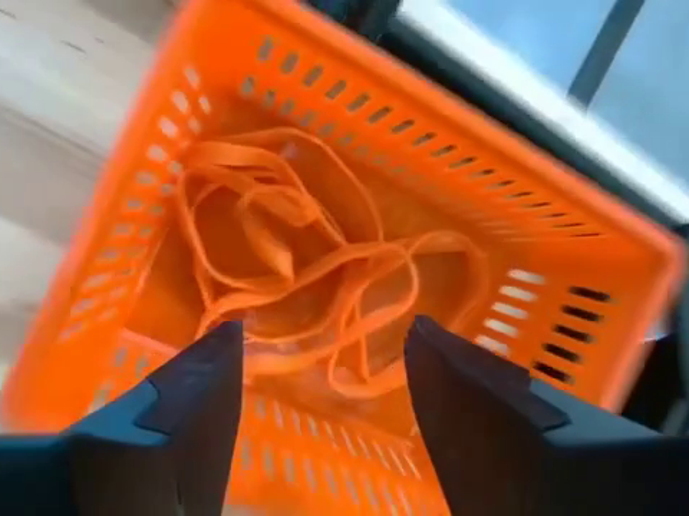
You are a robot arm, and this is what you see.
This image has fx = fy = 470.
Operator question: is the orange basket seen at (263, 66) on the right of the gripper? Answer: no
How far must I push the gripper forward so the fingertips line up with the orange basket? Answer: Roughly 0.04 meters ahead of the tips.
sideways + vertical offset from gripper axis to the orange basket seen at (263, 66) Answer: Move 0.02 meters left and 0.06 meters up.
